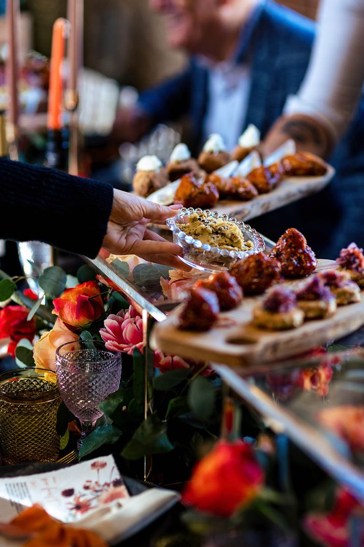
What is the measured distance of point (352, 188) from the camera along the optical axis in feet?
8.40

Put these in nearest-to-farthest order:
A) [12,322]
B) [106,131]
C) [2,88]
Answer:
[12,322], [2,88], [106,131]

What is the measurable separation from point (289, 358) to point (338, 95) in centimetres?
182

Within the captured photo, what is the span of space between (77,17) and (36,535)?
1231 mm

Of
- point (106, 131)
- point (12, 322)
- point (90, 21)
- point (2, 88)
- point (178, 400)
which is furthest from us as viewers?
point (90, 21)

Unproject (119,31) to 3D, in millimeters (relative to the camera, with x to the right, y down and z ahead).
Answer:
(-456, -1772, 4422)

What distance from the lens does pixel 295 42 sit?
278 centimetres

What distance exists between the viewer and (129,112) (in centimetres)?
356

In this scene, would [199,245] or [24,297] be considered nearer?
[199,245]

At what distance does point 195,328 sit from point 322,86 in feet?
6.07

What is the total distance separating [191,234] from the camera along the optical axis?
2.95ft

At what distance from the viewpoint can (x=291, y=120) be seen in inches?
81.0

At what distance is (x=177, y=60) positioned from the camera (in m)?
4.24

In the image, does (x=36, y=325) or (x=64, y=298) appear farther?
(x=36, y=325)

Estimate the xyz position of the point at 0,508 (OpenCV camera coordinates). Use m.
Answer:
(-0.20, 0.26, 0.67)

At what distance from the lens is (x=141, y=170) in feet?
4.13

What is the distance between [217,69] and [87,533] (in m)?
2.95

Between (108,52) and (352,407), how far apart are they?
443 cm

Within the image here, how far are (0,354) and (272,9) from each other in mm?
2300

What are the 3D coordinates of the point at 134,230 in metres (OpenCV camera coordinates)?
(-0.07, -0.06, 0.90)

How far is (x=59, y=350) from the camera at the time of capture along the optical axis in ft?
2.87

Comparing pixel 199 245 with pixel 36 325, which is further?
pixel 36 325

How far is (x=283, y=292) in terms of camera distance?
625 mm
